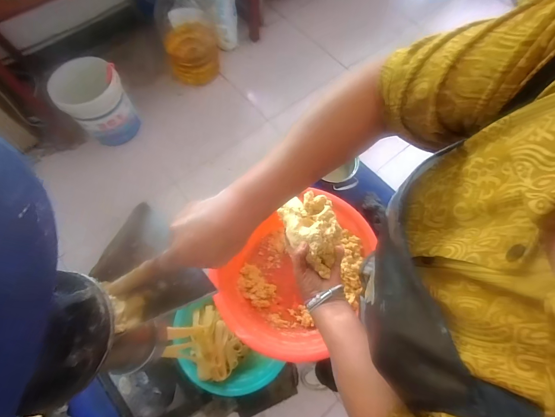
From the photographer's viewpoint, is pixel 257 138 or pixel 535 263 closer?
pixel 535 263

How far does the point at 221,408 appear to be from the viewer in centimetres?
116.1

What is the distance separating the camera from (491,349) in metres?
0.197

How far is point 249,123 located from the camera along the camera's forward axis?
1.827 metres

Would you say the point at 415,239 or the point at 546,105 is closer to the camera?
the point at 546,105

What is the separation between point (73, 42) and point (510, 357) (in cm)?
224.9

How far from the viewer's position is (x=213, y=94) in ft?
5.811

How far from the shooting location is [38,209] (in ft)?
0.560

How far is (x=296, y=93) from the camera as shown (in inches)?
74.30

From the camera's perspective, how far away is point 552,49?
0.703ft

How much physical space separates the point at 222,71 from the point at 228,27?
0.778ft

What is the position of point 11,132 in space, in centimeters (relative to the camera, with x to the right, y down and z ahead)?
(-125.6, -36.1, 147.5)

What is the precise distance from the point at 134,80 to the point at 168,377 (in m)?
1.479

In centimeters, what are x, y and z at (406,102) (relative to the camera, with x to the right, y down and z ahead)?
(12.8, -10.5, 31.0)

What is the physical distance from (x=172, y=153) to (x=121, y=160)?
259mm

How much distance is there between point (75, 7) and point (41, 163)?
856 millimetres

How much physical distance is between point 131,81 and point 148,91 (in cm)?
9.7

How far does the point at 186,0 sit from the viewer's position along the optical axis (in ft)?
4.825

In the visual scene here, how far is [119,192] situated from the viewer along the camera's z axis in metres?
1.558

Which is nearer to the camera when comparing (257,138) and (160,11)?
(160,11)

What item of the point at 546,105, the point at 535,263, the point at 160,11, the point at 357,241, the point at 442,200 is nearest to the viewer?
the point at 535,263

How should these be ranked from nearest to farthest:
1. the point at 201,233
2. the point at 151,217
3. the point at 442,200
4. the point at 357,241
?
the point at 442,200 < the point at 201,233 < the point at 151,217 < the point at 357,241

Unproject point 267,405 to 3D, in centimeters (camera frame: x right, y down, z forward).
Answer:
(-3.9, 74.1, 117.7)
